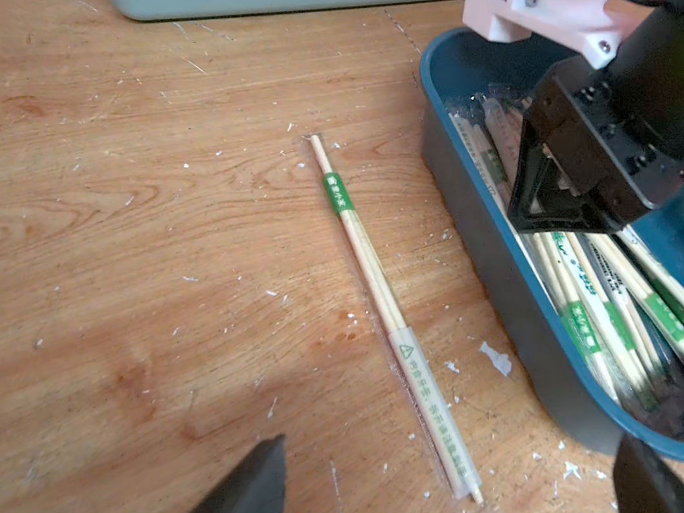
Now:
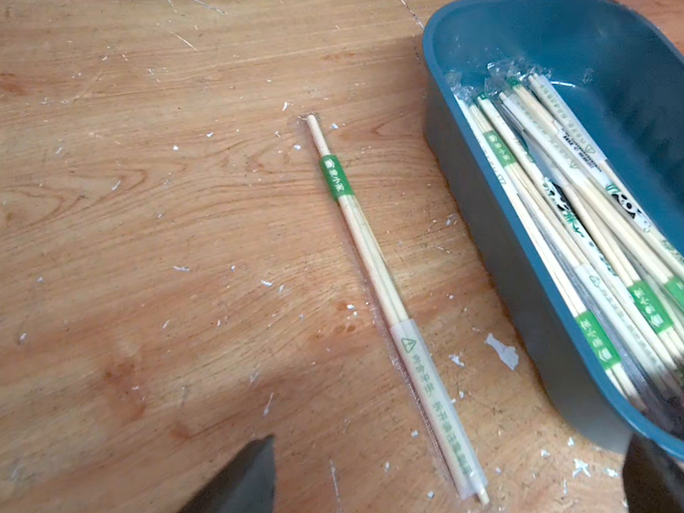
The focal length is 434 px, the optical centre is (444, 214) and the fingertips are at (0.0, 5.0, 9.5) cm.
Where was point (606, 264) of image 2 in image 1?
[594, 276]
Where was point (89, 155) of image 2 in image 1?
[104, 172]
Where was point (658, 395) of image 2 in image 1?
[644, 396]
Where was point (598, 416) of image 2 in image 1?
[588, 419]
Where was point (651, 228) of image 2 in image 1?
[638, 241]
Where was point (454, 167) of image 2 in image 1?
[450, 184]
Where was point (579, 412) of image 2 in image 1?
[570, 415]
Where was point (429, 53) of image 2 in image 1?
[426, 78]
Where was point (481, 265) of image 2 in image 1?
[475, 277]
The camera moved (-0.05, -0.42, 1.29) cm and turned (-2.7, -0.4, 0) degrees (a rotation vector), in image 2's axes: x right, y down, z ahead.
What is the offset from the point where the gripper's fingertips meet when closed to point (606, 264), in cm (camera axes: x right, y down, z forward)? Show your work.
Same point in image 1: (594, 276)
Lens distortion: small
Without the rotation = (594, 276) rotated by (2.7, 0.4, 0) degrees = (597, 255)
Shift in x = 597 - 606 = -9 px, too small to triangulate
Depth by eye ≈ 24.0 cm
Right of the camera ≈ 9.0 cm
Down from the camera ≈ 2.6 cm
Offset = (right, down, depth) - fingertips = (9.0, 2.6, 24.0) - (0.0, 5.0, 9.5) = (9.0, -2.4, 14.5) cm
Between the fingers? no
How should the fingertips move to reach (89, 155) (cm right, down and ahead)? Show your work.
Same point in image 1: (104, 172)
Lens distortion: small
Without the rotation = (104, 172) rotated by (2.7, 0.4, 0) degrees = (107, 152)
Shift in x = 107 - 89 = 18 px
Pixels from centre = 107 - 444 = -337 px
Depth = (focal length · move right - pixels from centre · move ahead) / shift = (434 · (-0.05) - (-337) · 1.29) / 18 = (-21.7 - (-434.73)) / 18 = 413.03 / 18 = 22.9 cm
Right of the camera ≈ -18.8 cm
Down from the camera ≈ -2.9 cm
Offset = (right, down, depth) - fingertips = (-18.8, -2.9, 22.9) - (0.0, 5.0, 9.5) = (-18.8, -7.9, 13.4) cm
Between the fingers? no
